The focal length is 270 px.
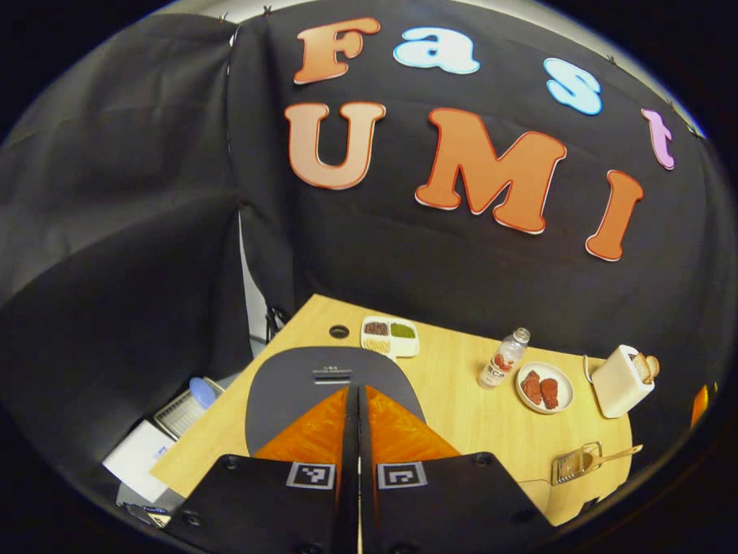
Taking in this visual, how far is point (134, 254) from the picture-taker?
0.469 meters

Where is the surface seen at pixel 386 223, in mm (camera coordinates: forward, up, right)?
(688, 164, 49)

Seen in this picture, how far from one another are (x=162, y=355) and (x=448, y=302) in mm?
976

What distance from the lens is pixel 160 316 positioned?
24.42 inches

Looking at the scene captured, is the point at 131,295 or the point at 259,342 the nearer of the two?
the point at 131,295

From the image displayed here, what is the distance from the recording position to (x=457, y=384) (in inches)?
21.65

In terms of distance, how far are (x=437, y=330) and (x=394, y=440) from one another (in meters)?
0.710

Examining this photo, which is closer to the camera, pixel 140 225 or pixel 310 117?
pixel 140 225

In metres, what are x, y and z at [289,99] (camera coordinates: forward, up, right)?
(0.582, 0.602, -0.225)

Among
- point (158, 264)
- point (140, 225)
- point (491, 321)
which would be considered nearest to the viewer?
point (140, 225)

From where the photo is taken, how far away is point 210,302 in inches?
34.01

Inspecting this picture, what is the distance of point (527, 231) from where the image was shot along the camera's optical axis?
576 millimetres

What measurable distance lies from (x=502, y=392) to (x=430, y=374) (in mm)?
200

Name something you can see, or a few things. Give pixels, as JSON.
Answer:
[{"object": "rice cooker", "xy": [319, 381]}]

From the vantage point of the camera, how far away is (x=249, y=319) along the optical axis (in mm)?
1212

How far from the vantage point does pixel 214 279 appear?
2.770 feet

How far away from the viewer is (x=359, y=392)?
13.0 cm

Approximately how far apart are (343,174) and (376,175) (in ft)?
0.312
